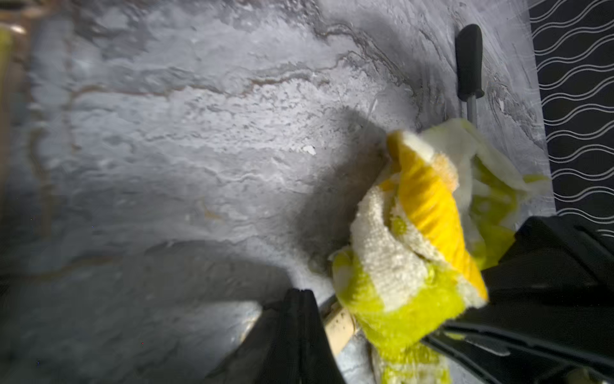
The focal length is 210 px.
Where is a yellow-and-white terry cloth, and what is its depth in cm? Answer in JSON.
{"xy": [408, 277], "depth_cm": 7.9}
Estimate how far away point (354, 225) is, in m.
0.10
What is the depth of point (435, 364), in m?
0.11
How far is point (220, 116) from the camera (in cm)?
8.3
